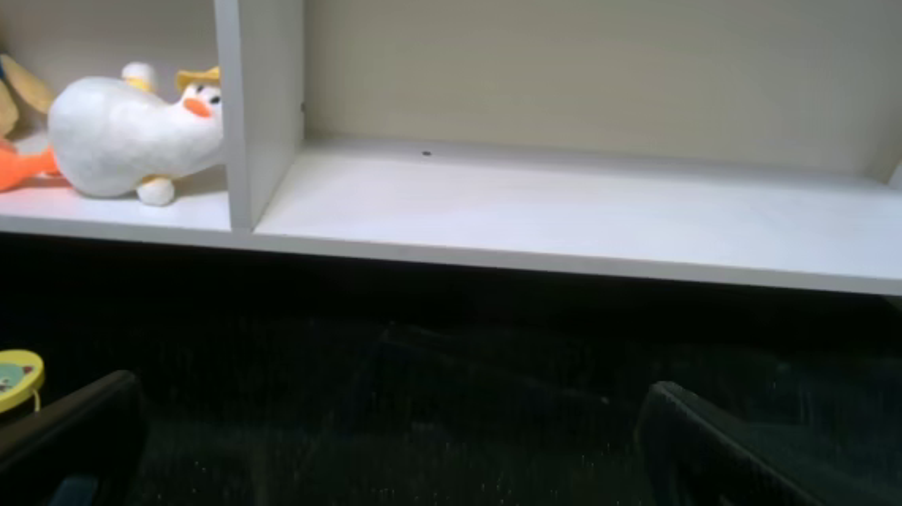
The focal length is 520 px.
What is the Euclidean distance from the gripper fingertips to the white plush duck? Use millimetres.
The gap is 272 mm.
